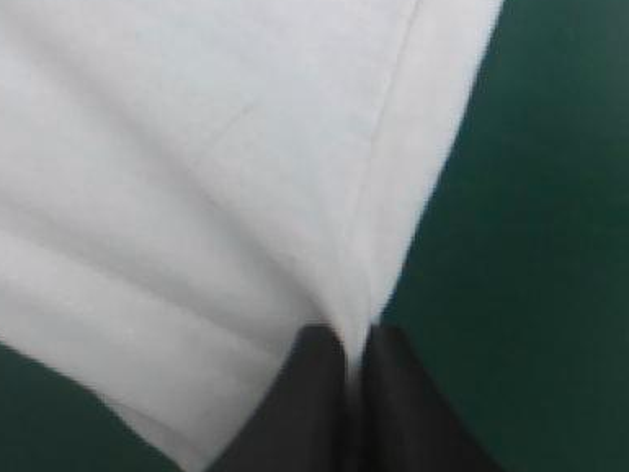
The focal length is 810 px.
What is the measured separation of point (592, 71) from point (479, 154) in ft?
0.076

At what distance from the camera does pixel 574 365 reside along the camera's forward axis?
0.146m

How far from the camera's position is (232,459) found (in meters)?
0.085

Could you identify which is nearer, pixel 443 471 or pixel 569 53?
pixel 443 471

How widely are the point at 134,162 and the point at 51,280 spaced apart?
0.028 m

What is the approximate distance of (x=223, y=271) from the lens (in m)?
0.143

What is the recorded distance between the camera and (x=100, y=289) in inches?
5.91

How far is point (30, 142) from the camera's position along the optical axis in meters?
0.145

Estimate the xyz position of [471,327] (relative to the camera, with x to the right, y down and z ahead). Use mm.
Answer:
(29, 17, 149)

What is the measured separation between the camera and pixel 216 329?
14.7cm

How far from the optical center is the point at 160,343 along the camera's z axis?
151 mm

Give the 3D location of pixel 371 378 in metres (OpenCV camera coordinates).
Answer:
(0.007, 0.018, 0.103)

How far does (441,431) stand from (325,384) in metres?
0.016

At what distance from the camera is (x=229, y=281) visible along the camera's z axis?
14.4cm

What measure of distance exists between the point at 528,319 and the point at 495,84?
0.043 metres

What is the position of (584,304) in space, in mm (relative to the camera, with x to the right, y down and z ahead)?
(47, 12, 142)

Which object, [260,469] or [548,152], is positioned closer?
[260,469]

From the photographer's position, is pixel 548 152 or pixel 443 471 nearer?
pixel 443 471

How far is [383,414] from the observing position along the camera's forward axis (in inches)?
3.71

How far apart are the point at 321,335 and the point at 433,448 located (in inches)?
1.25
